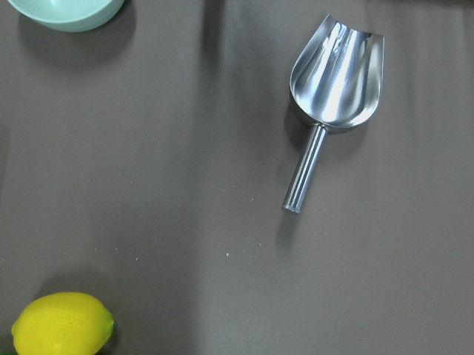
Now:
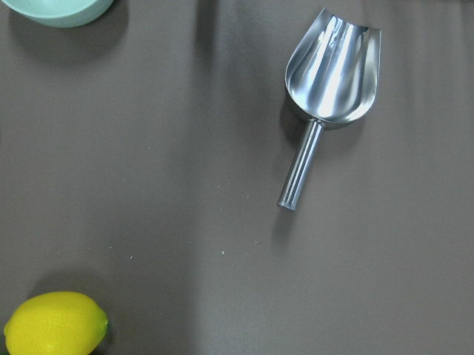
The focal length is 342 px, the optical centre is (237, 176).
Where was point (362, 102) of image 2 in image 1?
[366, 107]
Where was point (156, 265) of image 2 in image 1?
[161, 267]
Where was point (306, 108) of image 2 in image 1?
[311, 112]
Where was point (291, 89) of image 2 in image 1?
[295, 94]
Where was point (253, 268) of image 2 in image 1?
[257, 270]
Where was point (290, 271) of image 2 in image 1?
[294, 273]
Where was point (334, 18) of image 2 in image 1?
[338, 24]
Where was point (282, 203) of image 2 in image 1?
[287, 206]
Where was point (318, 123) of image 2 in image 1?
[322, 128]
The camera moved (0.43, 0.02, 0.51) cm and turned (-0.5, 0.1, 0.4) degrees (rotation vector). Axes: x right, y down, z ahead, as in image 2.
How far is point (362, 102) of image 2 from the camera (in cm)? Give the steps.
Match in image 1: (366, 107)
Lens distortion: small
Corrected for the turn = (366, 107) rotated by (0.5, -0.1, -0.4) degrees = (365, 103)
Disparity in x = 365 - 362 = 3 px, too small to triangulate
Depth by eye ≈ 35.2 cm
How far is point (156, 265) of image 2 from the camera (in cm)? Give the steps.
Match in image 1: (161, 267)
Lens distortion: small
Corrected for the turn = (161, 267) rotated by (0.5, -0.1, -0.4) degrees = (161, 264)
Disparity in x = 161 - 156 = 5 px, too small to triangulate
Depth by eye ≈ 36.2 cm
